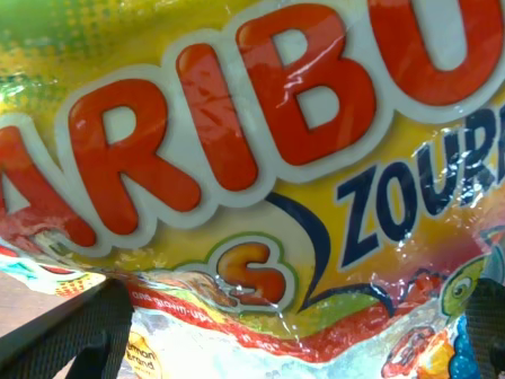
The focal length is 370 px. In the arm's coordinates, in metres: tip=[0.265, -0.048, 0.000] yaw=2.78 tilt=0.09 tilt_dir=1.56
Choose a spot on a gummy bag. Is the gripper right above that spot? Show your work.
Gummy bag: at (253, 141)
Spot straight below the gripper: (295, 308)
Error right in the image ≈ -0.007 m
Error up in the image ≈ 0.054 m
Image right, in the arm's axes = (cos(yaw), sin(yaw)) = (cos(2.78), sin(2.78)) = (-0.935, 0.354)
Image up, in the arm's axes = (-sin(yaw), cos(yaw)) = (-0.354, -0.935)
Move = error right * image right + error up * image up = -0.007 * (-0.935, 0.354) + 0.054 * (-0.354, -0.935) = (-0.013, -0.053) m
New position = tip + move = (0.265, -0.048) + (-0.013, -0.053) = (0.252, -0.101) m
Length of the move = sqrt((-0.013)^2 + (-0.053)^2) = 0.055 m
Lined up (within 0.02 m)? 0.055 >= 0.02, so no
